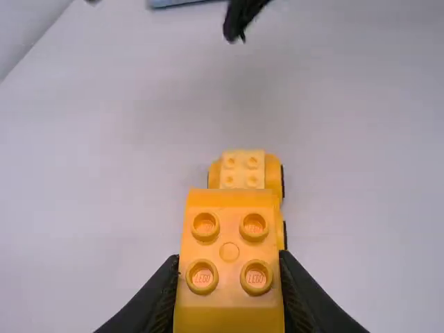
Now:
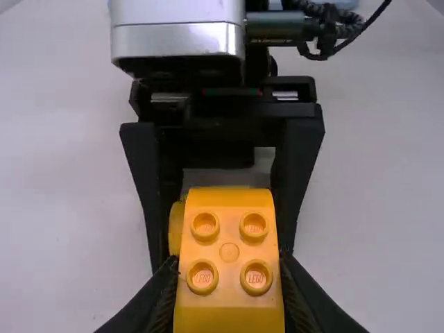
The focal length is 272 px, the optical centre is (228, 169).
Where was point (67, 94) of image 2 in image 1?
[120, 85]
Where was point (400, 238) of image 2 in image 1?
[379, 188]
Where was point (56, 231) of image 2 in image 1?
[127, 189]
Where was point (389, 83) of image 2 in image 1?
[394, 54]
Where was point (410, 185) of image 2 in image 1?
[395, 146]
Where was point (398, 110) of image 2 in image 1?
[398, 81]
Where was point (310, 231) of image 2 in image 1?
[308, 184]
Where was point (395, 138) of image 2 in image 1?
[390, 107]
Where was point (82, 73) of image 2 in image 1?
[129, 66]
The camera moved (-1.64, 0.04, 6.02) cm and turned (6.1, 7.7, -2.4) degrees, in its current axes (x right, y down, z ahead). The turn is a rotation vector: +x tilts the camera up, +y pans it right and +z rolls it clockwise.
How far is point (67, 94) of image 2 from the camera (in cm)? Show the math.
In image 1: (120, 85)
Lens distortion: small
Without the rotation = (120, 85) rotated by (-6.1, -7.7, 2.4) degrees = (82, 106)
Parallax in x = 82 − 67 = 15 px
Pixels from centre = 82 − 228 = -146 px
Depth = (focal length × move right − pixels from centre × move ahead) / parallax = (272 × (-1.64) − (-146) × 6.02) / 15 = (-446.08 − (-878.92)) / 15 = 432.84 / 15 = 28.9 cm
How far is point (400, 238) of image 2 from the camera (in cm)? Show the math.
In image 1: (379, 188)
Lens distortion: small
Without the rotation = (379, 188) rotated by (-6.1, -7.7, 2.4) degrees = (334, 221)
Parallax in x = 334 − 400 = -66 px
Pixels from centre = 334 − 228 = 106 px
Depth = (focal length × move right − pixels from centre × move ahead) / parallax = (272 × (-1.64) − 106 × 6.02) / (-66) = (-446.08 − 638.12) / (-66) = -1084.2 / (-66) = 16.4 cm
